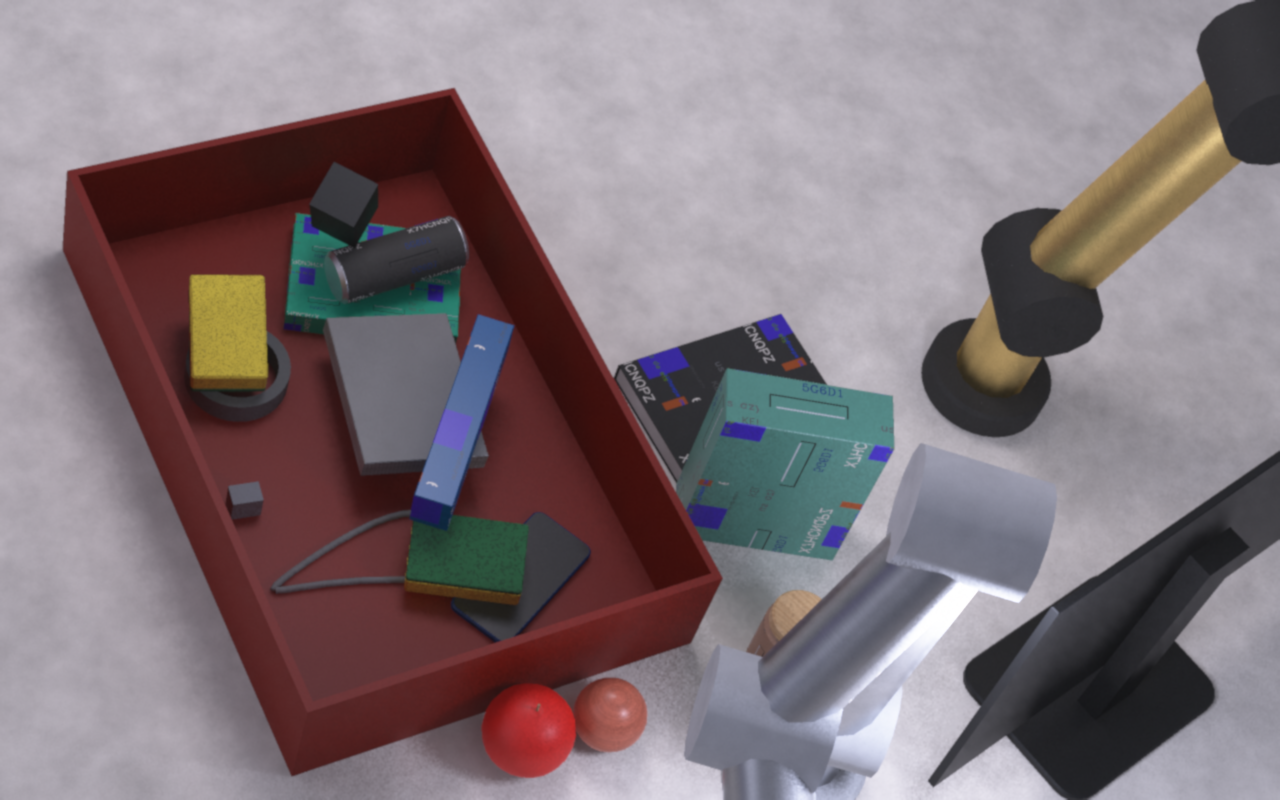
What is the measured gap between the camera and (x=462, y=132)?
2.46 m

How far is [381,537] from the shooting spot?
2289 millimetres

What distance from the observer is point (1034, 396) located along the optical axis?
252.2 centimetres

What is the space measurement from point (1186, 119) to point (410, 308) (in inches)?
29.94

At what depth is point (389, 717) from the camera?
2.12 m

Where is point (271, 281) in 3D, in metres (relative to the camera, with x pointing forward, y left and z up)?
(2.428, 0.363, 0.117)

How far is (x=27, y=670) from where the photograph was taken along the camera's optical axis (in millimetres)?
2136

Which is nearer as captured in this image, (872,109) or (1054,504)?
(1054,504)

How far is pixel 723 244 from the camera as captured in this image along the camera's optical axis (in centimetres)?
259.1

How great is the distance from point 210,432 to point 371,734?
356 millimetres

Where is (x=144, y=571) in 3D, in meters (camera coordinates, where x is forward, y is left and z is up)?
(2.217, 0.445, -0.154)

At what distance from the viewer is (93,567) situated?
7.243 feet

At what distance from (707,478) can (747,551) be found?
125 mm

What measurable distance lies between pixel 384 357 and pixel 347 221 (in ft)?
0.44

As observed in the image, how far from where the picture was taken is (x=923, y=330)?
2.58 m

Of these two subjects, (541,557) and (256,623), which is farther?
(541,557)

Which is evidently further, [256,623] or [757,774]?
[256,623]
